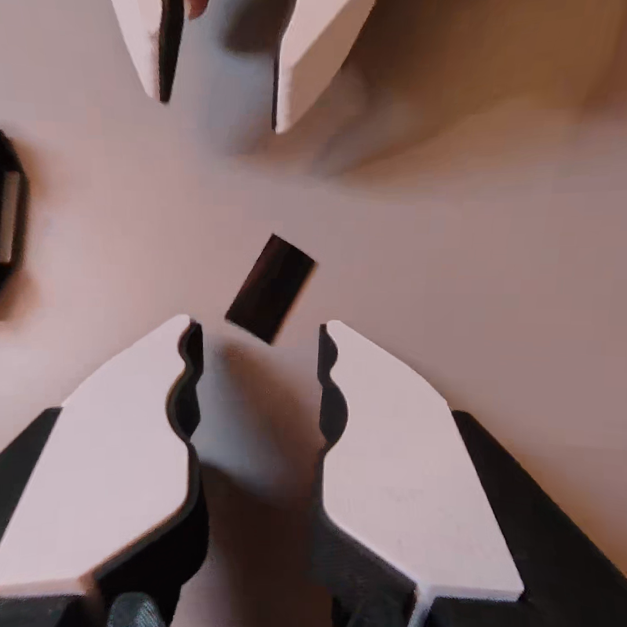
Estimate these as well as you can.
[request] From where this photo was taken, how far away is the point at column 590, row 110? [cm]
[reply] 18cm.
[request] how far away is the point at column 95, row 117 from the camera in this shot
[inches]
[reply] 7in.
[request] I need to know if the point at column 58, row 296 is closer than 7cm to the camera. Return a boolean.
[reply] False
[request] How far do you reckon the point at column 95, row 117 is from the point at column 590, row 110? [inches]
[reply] 7in.
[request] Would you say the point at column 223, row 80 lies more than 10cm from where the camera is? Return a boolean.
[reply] True
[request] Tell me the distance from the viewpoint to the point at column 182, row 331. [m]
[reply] 0.11m.
